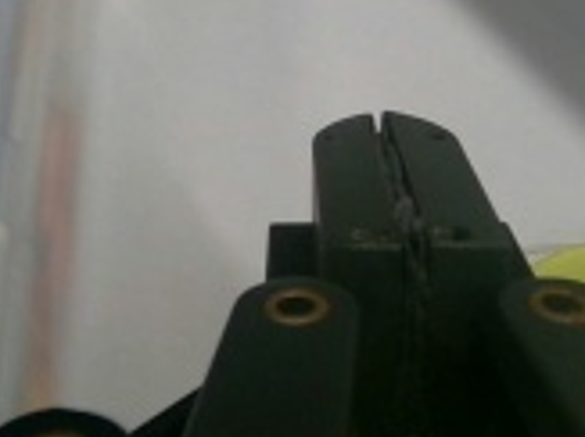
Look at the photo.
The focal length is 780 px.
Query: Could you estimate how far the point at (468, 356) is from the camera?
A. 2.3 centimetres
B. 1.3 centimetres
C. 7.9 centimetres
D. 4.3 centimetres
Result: C. 7.9 centimetres
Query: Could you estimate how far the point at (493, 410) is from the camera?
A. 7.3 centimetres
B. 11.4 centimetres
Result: A. 7.3 centimetres
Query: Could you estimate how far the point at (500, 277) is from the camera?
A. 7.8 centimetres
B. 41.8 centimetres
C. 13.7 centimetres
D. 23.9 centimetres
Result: A. 7.8 centimetres
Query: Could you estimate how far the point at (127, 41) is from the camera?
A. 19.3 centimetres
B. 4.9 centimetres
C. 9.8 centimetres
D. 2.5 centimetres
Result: A. 19.3 centimetres
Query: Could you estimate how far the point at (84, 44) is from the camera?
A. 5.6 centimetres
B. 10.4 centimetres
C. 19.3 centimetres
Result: C. 19.3 centimetres
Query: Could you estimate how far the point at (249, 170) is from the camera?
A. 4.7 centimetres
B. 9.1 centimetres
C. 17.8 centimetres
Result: C. 17.8 centimetres
